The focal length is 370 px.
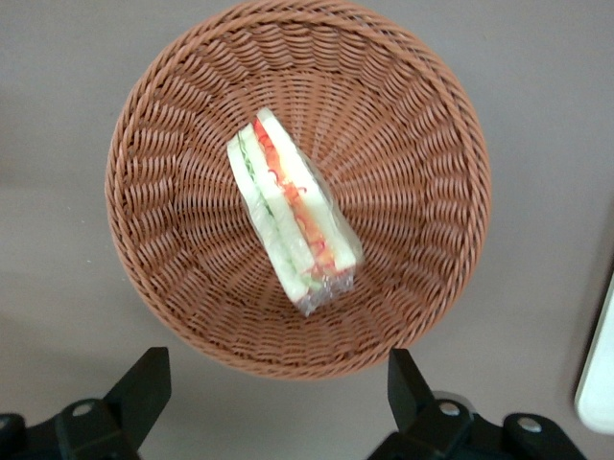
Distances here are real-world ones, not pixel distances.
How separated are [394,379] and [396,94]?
0.744 feet

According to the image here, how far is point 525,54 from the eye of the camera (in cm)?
30.4

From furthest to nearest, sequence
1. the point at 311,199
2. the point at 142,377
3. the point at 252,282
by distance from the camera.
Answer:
the point at 252,282, the point at 311,199, the point at 142,377

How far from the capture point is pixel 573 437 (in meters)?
0.39

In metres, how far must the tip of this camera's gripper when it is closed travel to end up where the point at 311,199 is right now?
0.10

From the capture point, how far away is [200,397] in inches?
15.12

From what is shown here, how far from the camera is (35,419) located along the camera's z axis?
393 millimetres

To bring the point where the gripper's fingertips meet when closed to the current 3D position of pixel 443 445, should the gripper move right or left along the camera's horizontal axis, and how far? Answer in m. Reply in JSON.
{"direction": "right", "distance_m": 0.044}

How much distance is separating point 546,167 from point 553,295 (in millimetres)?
123

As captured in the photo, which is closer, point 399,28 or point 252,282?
point 399,28

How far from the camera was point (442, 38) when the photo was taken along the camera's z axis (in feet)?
0.99

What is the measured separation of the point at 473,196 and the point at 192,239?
23.5 cm

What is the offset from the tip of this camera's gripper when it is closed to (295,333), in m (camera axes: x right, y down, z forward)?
(-0.001, 0.038, 0.175)

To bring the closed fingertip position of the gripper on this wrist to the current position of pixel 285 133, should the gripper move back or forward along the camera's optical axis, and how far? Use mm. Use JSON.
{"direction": "forward", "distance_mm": 104}

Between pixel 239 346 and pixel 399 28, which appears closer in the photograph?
pixel 399 28

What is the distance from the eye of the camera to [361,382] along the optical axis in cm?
37.7

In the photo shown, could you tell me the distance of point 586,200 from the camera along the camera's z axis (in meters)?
0.33

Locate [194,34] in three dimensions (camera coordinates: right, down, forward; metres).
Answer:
(-0.080, -0.138, 0.255)

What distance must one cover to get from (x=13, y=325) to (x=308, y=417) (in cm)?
31.0

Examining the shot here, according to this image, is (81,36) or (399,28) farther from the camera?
(81,36)

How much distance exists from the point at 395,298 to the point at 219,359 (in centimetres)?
16.1

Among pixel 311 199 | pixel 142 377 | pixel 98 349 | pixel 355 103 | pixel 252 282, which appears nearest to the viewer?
pixel 142 377

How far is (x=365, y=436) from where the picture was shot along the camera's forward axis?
392 millimetres

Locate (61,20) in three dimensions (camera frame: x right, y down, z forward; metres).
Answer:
(-0.202, -0.175, 0.302)

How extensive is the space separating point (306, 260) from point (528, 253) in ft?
0.78

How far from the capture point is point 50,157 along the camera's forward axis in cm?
32.8

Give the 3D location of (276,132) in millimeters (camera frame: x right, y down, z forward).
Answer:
(-24, -74, 268)
